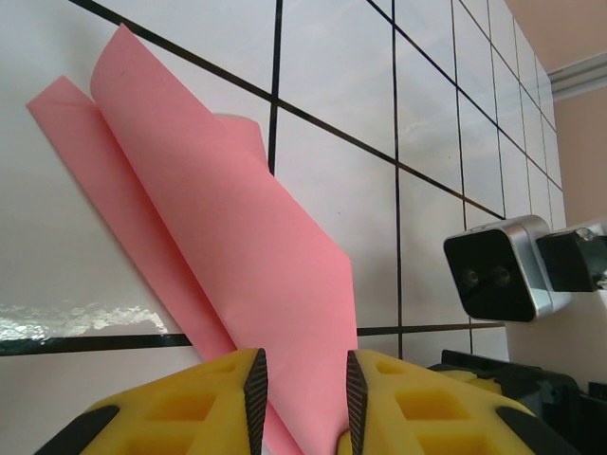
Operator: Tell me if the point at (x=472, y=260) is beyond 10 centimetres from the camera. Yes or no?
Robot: yes
